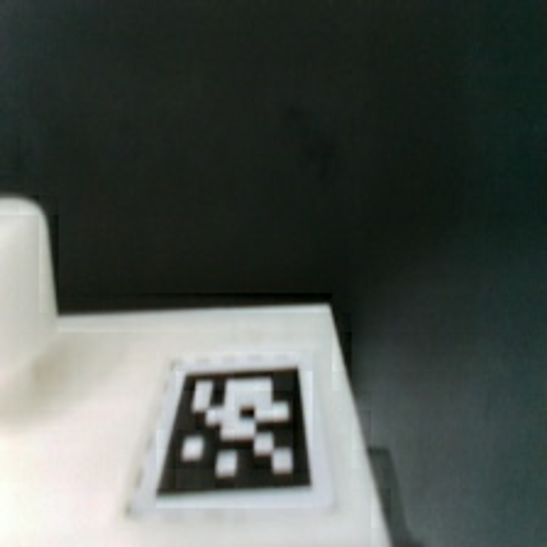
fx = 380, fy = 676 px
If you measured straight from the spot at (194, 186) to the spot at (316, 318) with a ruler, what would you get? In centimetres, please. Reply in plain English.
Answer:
Roughly 3 centimeters.
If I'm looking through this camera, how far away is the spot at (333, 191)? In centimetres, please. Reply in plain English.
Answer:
9 centimeters.
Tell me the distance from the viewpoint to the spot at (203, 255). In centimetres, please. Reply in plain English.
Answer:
Looks like 9 centimeters.
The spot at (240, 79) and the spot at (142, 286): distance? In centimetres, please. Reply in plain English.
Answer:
The distance is about 4 centimeters.
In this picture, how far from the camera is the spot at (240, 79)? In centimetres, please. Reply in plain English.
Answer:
About 8 centimeters from the camera.
